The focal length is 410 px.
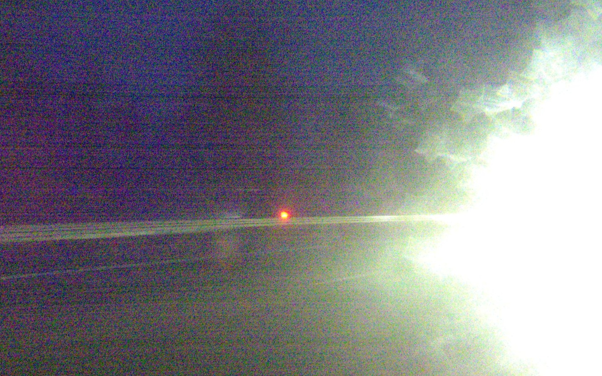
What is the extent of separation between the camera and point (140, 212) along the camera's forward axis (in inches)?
2659

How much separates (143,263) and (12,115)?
376 inches

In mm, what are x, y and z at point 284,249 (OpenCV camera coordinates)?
(-453, 1651, 11401)

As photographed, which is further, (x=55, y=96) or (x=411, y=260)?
(x=55, y=96)

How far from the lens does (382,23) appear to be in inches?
49.3

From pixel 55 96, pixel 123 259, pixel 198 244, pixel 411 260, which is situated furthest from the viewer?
pixel 55 96

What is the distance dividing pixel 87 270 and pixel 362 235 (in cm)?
1061

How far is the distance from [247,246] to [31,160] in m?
33.2

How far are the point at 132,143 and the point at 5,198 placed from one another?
203ft

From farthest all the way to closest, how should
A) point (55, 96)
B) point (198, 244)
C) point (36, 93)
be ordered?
point (55, 96), point (36, 93), point (198, 244)

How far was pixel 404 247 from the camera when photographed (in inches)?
482

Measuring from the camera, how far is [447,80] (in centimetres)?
113

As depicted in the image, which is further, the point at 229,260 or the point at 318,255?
the point at 318,255

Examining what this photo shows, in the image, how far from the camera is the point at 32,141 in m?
35.7

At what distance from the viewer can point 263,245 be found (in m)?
12.2

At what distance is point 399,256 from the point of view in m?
10.5

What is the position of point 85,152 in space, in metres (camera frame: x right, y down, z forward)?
(-26.12, -4.15, 49.03)

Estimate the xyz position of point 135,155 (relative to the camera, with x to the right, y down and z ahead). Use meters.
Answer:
(-27.82, -5.27, 68.24)

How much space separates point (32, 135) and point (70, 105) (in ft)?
87.1

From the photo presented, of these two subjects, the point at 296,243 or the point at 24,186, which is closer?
the point at 296,243

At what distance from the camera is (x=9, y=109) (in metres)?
14.0

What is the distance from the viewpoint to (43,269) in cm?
769

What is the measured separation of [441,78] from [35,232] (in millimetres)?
11868
